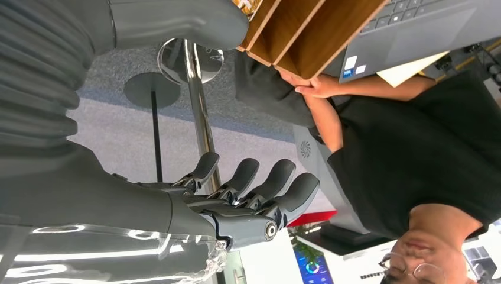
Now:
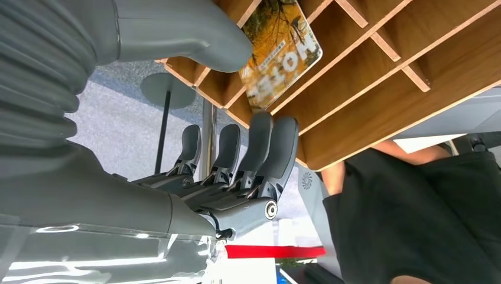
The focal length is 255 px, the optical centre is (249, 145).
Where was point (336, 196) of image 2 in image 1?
[339, 150]
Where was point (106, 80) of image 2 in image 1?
[87, 91]
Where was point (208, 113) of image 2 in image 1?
[197, 103]
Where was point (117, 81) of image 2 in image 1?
[99, 90]
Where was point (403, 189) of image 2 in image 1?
[398, 128]
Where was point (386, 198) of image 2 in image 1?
[384, 140]
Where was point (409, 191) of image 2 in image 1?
[404, 128]
